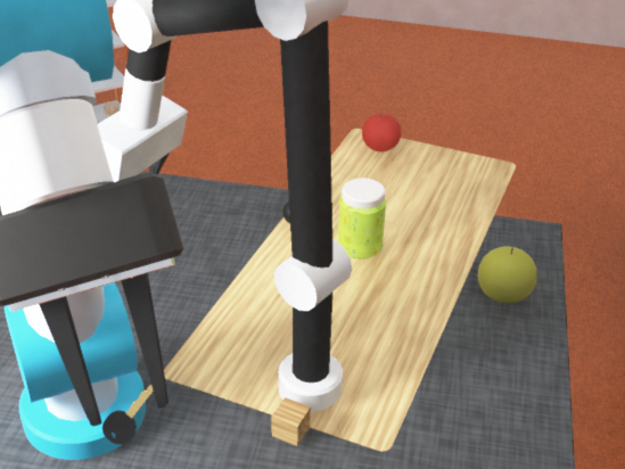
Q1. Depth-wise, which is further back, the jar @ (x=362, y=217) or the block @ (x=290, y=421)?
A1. the jar

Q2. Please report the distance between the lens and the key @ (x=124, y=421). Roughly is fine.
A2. 650 mm

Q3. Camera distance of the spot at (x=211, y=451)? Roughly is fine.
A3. 990 mm

